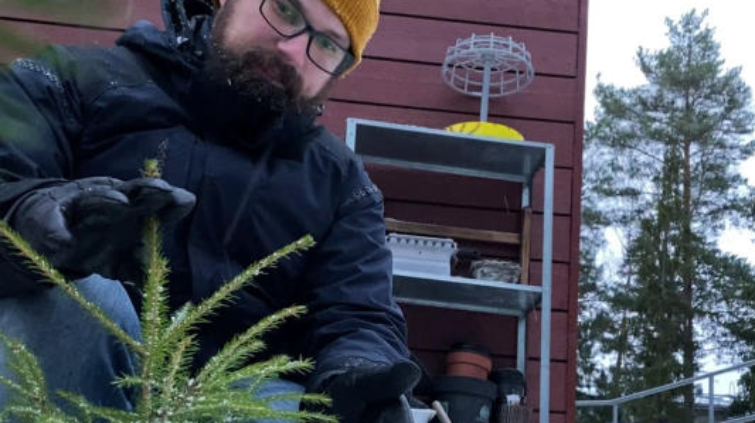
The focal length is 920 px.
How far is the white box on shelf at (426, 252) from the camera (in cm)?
349.0
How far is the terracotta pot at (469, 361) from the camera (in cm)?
349.0
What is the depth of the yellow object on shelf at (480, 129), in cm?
353.3
